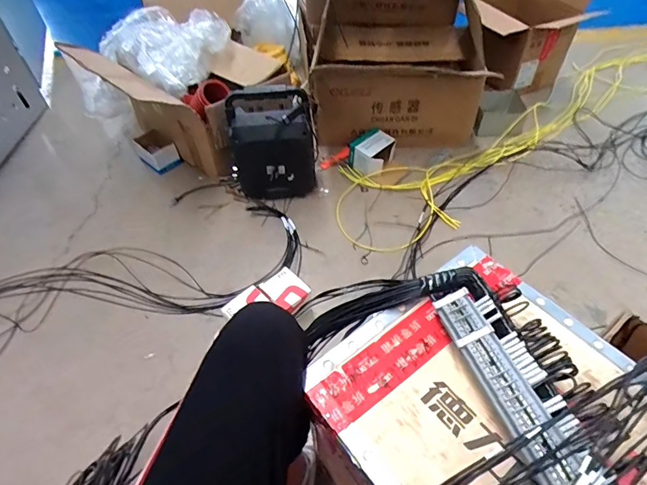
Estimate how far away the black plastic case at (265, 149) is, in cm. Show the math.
Edge pixels: (270, 84), (270, 199)
Actual size ≈ 32.5 cm
Size in the image = 199 − 84 = 115 px
Focal length ≈ 410 px
Distance = focal length × actual size ÷ size in the image = 410 × 32.5 ÷ 115 = 115.9 cm
